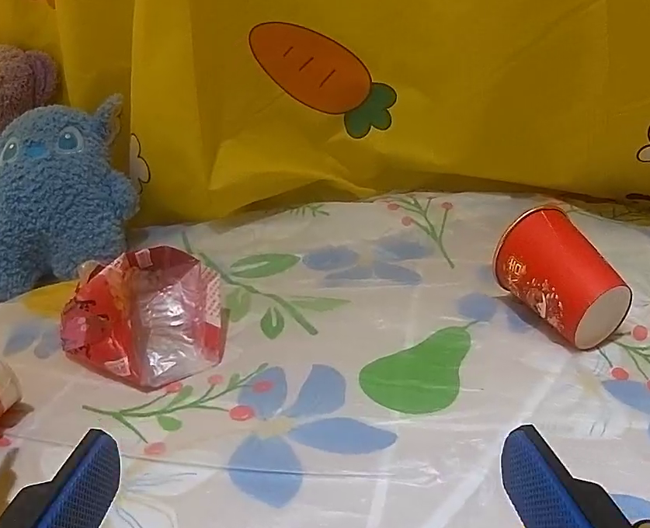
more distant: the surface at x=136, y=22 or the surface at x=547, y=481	the surface at x=136, y=22
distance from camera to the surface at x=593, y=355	27cm
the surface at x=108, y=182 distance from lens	45cm
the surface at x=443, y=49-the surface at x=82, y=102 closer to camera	the surface at x=443, y=49
